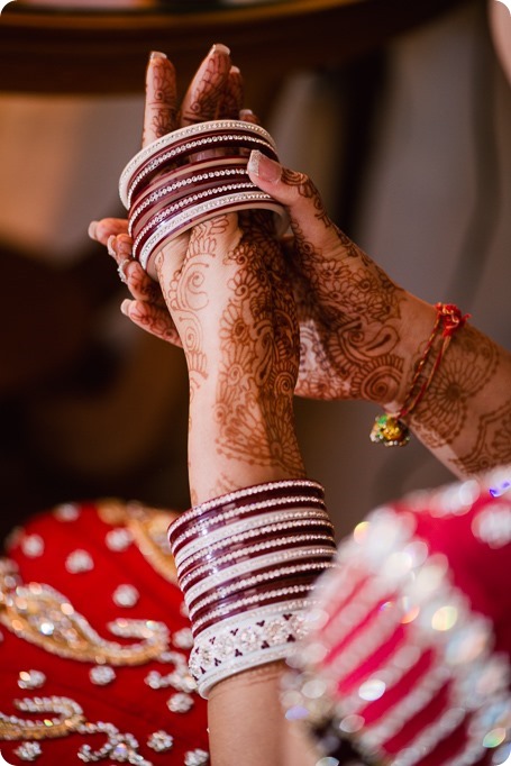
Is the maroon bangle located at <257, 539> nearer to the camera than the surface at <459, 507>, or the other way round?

the surface at <459, 507>

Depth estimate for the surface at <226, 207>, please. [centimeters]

60.5 centimeters

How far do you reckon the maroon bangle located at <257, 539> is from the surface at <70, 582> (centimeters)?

24.6 centimeters

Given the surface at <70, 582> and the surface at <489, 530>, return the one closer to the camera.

the surface at <489, 530>

